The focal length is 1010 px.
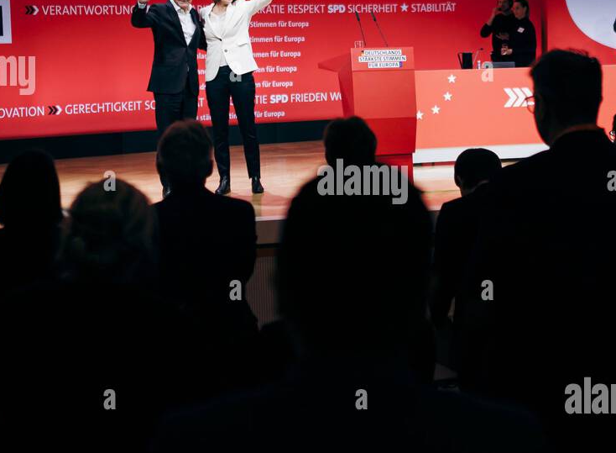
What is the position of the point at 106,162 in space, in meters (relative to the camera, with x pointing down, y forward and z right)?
(-0.59, 9.34, -1.84)

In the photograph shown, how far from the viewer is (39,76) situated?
911 centimetres

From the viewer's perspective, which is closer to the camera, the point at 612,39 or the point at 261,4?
the point at 261,4

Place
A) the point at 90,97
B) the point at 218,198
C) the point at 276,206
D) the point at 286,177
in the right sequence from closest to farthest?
the point at 218,198
the point at 276,206
the point at 286,177
the point at 90,97

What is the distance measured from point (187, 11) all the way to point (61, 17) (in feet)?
10.2

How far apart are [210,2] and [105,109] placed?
4.66 ft

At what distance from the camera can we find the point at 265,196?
6.50 metres

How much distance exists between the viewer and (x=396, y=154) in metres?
6.63

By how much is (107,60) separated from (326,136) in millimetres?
6552

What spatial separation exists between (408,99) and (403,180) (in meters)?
5.03

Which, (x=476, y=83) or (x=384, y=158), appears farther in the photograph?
(x=476, y=83)

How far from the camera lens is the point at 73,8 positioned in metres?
9.24

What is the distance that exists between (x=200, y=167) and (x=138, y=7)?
3700mm

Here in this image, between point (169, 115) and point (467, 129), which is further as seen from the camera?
point (467, 129)

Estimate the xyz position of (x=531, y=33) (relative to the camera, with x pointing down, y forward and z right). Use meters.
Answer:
(-1.63, 8.41, 1.89)

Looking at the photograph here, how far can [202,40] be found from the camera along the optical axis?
650 centimetres

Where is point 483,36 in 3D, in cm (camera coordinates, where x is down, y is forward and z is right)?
(-163, 856, 151)

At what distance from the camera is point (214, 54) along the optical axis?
20.9 ft

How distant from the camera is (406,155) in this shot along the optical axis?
671 cm

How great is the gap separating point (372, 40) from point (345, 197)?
9.77 metres

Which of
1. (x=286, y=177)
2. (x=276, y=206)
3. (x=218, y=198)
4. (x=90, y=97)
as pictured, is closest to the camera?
(x=218, y=198)

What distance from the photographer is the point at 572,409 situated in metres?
1.92

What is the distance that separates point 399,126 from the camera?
261 inches
